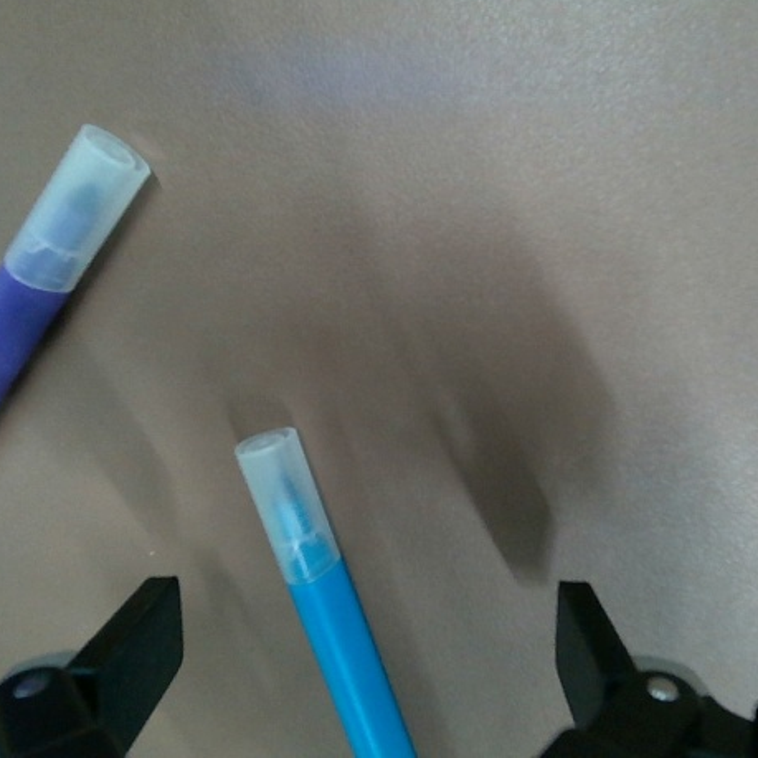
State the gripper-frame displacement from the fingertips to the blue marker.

Left 0.011 m, down 0.006 m, back 0.004 m.

